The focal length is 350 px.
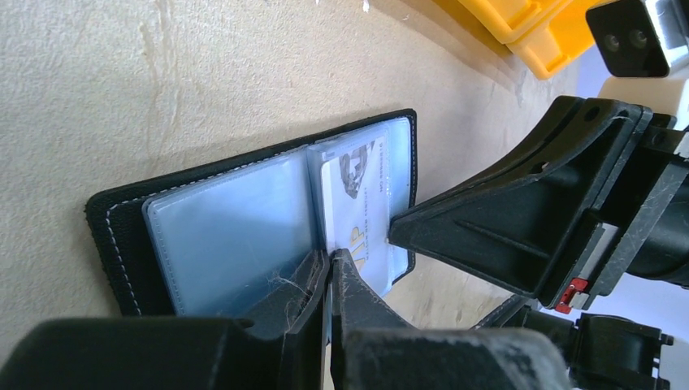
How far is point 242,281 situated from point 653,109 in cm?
20.0

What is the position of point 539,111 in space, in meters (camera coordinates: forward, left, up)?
(0.445, -0.243, 0.111)

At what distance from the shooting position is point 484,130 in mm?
309

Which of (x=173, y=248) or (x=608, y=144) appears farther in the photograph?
(x=608, y=144)

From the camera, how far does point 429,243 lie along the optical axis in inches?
7.39

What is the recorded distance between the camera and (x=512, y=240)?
176 mm

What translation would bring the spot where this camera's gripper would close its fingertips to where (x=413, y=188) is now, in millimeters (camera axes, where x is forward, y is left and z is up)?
(63, -47, 31)

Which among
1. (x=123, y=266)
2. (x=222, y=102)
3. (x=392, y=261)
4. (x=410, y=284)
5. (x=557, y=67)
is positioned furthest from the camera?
(x=557, y=67)

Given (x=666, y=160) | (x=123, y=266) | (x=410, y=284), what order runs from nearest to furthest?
(x=123, y=266), (x=666, y=160), (x=410, y=284)

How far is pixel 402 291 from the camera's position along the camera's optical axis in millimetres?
232

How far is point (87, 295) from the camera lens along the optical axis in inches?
3.79

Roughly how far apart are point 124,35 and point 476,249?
0.568 ft

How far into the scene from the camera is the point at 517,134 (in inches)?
15.26

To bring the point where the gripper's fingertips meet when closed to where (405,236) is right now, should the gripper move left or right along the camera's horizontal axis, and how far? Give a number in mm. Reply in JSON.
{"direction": "right", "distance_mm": 37}

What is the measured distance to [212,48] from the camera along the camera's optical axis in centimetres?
11.4

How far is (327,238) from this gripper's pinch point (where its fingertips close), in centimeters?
0.9

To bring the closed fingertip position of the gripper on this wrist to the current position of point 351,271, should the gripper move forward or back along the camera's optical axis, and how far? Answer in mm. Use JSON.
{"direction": "back", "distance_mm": 36}

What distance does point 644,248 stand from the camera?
0.542ft

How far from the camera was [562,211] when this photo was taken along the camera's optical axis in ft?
0.551

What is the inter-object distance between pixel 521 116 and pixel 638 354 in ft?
0.907

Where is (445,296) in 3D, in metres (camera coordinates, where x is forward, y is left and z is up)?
(0.290, -0.080, -0.081)

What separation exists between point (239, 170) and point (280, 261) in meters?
0.040

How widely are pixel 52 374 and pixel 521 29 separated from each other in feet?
0.901

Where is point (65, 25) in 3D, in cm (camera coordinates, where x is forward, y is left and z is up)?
(8.5, 7.0, 4.3)

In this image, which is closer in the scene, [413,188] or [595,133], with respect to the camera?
[595,133]

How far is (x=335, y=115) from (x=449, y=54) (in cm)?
12.4

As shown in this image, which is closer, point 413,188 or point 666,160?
point 666,160
